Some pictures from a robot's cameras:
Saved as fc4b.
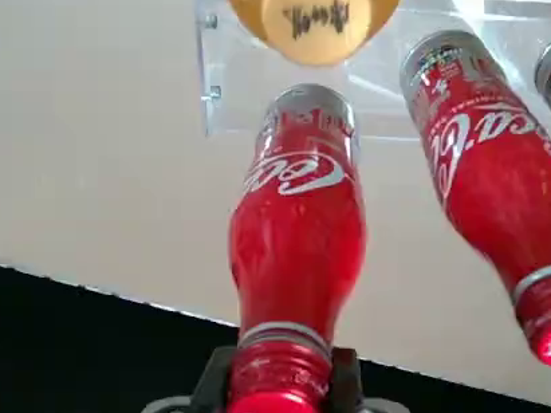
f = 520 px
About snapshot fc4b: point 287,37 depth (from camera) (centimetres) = 13.7
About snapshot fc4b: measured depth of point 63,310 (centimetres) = 63.7
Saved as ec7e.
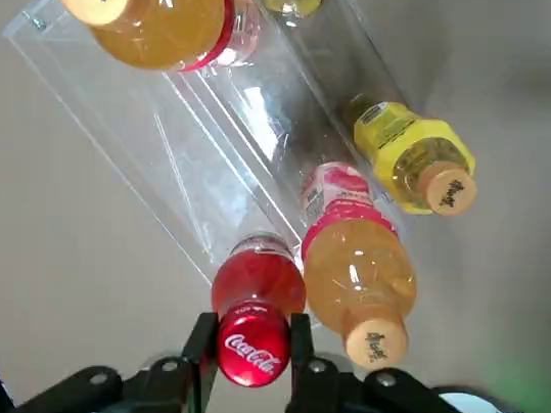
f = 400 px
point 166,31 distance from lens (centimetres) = 17.4
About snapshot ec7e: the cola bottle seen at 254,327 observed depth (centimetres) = 13.4
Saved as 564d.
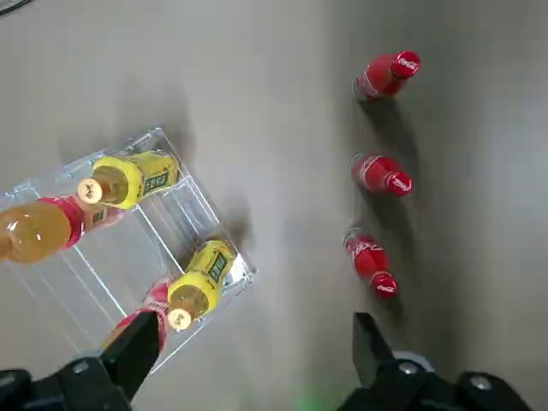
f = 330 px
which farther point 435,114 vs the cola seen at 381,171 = point 435,114
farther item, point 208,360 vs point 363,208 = point 208,360
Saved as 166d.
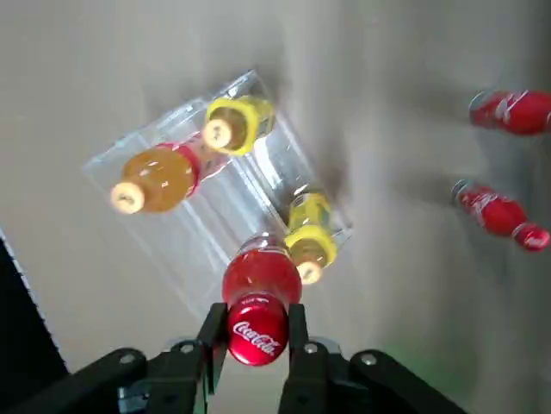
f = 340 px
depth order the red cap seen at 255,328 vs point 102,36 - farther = point 102,36
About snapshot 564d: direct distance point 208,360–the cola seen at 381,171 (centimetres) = 50.7
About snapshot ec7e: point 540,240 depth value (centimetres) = 46.5
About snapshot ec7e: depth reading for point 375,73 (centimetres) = 41.8
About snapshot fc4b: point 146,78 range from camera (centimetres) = 47.2
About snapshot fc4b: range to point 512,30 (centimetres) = 27.2
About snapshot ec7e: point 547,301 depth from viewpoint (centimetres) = 49.3
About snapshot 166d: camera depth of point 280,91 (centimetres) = 52.3
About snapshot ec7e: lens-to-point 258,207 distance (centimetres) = 48.3
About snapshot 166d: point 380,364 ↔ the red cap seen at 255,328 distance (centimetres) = 5.2
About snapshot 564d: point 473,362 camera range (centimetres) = 64.0
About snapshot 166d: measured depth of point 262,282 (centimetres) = 15.9
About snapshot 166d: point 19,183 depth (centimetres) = 64.1
